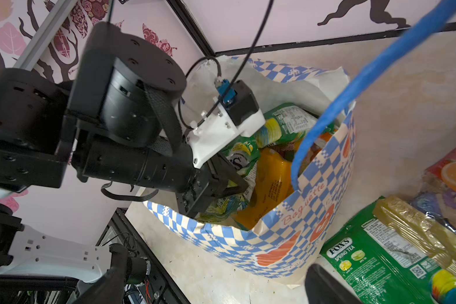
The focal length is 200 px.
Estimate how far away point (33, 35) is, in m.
0.50
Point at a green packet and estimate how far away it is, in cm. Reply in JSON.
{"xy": [290, 121], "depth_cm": 32.5}
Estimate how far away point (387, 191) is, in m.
0.33
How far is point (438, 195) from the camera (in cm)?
25.9
